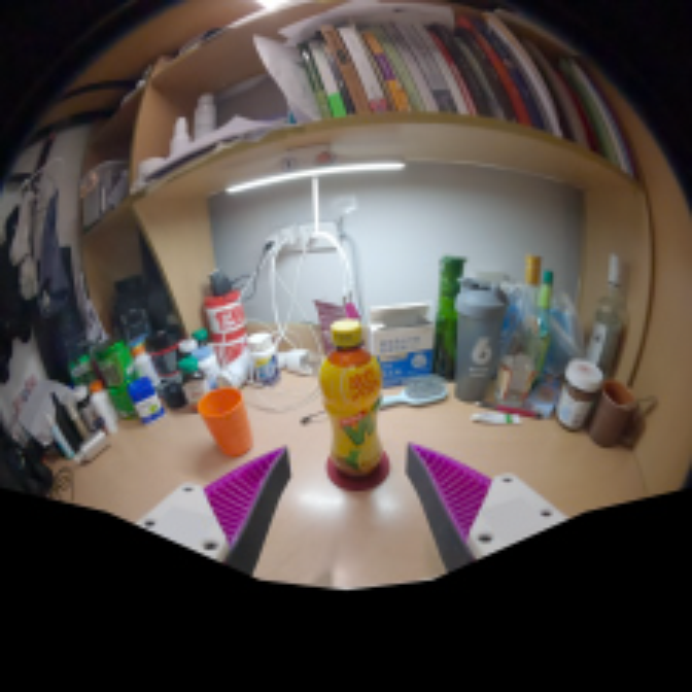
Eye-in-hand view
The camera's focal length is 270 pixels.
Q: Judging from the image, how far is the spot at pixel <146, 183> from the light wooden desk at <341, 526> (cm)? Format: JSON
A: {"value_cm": 54.6}
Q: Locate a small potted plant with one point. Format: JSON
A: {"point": null}
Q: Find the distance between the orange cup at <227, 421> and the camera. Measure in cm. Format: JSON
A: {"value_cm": 34.7}
